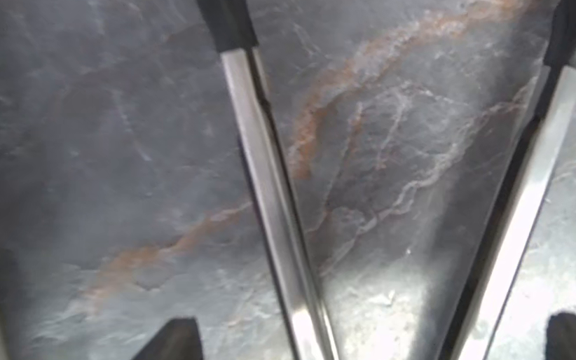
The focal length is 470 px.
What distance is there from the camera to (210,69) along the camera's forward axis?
144mm

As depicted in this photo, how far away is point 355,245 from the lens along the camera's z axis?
0.150 m

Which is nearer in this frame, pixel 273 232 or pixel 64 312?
pixel 273 232

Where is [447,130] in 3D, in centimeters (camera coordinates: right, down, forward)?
(4.9, -1.4, 14.0)

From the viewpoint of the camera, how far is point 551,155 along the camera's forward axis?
119mm

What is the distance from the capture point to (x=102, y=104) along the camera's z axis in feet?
0.489

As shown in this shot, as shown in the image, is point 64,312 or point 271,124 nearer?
point 271,124

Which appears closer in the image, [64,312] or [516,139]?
[516,139]

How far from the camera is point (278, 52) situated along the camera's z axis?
0.141 m

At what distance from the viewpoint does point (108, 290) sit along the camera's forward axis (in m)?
0.159

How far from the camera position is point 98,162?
6.00 inches

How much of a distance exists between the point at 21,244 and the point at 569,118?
0.525ft

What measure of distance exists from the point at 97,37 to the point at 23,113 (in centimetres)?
2.9

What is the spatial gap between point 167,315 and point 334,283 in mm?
50

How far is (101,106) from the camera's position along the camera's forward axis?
0.149 meters

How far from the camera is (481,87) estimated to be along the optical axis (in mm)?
137

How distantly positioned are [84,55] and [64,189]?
0.122 ft

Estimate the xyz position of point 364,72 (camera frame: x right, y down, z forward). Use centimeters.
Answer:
(2.4, -3.1, 14.0)

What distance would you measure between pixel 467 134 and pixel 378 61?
0.035 m

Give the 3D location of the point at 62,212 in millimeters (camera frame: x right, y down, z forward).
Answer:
(-64, 7, 156)
